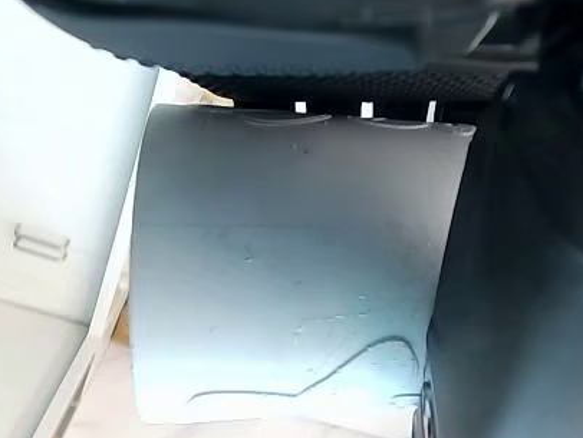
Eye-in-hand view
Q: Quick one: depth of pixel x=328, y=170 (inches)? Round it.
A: About 3in.
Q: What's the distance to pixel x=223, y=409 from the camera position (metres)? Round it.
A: About 0.09m.
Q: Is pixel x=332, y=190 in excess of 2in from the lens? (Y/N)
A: Y.
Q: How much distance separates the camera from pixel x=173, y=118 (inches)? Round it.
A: Around 4in.
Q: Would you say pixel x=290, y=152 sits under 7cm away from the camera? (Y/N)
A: N.
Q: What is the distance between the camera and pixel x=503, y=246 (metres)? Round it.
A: I'd say 0.05m.
